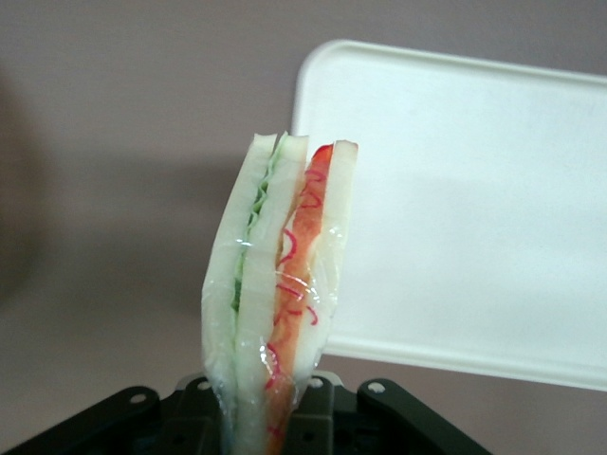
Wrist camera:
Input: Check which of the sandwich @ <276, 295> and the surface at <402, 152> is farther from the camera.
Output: The surface at <402, 152>
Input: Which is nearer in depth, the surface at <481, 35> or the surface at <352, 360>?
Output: The surface at <481, 35>
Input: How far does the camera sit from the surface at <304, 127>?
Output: 29.8 cm
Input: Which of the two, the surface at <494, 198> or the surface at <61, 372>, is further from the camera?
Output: The surface at <61, 372>
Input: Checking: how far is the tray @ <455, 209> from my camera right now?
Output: 31.2 cm
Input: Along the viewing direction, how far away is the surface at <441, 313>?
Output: 33.8 cm
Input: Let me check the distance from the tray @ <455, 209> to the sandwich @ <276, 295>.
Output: 24.6 cm
